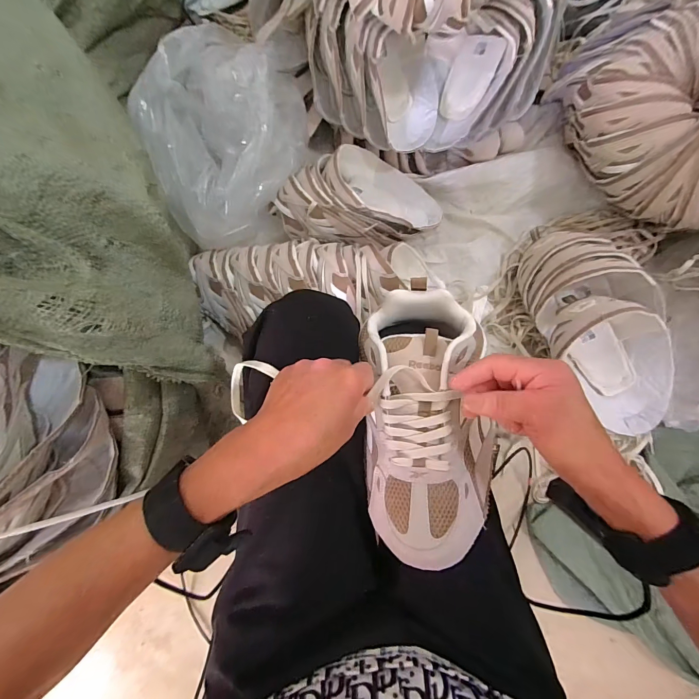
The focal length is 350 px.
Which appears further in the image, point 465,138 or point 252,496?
point 465,138

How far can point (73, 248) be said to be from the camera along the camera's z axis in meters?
0.391

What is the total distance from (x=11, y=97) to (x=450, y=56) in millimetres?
674

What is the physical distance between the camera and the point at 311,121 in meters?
0.664

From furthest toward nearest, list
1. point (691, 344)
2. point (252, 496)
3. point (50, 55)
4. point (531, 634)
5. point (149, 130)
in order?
point (691, 344)
point (149, 130)
point (50, 55)
point (531, 634)
point (252, 496)

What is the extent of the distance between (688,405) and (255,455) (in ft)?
2.575

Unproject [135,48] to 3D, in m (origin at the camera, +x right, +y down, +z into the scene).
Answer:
(-0.453, -0.636, 0.732)

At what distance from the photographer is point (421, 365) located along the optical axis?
0.306 meters

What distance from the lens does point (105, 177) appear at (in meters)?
0.374

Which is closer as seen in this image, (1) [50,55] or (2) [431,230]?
(1) [50,55]

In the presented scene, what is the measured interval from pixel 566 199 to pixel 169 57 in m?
0.785

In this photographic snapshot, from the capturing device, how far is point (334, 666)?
0.284m

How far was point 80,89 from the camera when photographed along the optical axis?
0.388 meters

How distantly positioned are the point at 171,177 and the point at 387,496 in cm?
56.0

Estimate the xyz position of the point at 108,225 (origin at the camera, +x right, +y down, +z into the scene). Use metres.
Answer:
(-0.283, -0.146, 0.407)

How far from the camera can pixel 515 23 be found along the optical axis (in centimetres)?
55.4

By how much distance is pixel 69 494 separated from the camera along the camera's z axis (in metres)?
0.431

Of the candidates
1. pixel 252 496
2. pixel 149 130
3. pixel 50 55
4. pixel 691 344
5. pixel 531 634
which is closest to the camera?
pixel 252 496

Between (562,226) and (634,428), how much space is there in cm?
40.5

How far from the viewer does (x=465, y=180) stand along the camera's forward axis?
706 millimetres

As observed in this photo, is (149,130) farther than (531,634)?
Yes

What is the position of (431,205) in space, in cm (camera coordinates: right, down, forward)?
(16.6, -29.1, 69.9)

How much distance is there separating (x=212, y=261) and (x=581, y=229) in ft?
2.354
